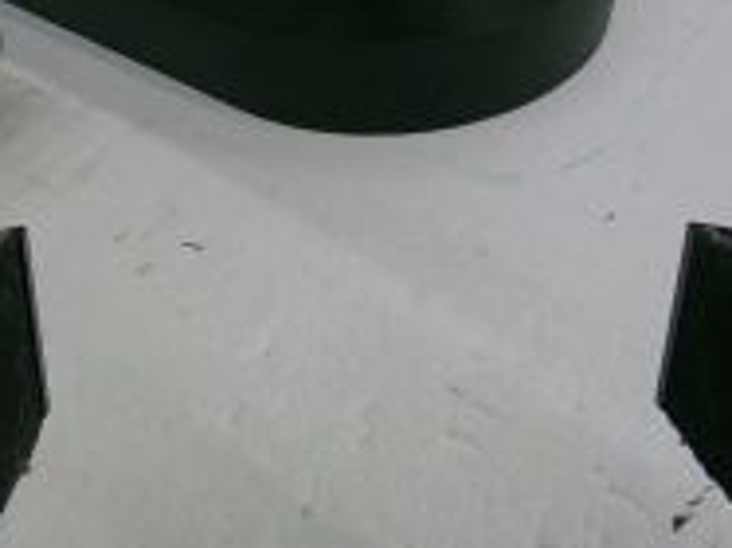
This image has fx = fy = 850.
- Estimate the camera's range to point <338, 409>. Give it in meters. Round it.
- About 0.18 m
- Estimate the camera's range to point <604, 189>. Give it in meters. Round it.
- About 0.23 m
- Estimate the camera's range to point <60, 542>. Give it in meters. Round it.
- About 0.16 m
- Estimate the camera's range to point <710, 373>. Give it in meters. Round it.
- About 0.11 m
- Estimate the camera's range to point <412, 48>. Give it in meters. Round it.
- About 0.23 m
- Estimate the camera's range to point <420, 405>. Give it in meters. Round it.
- About 0.18 m
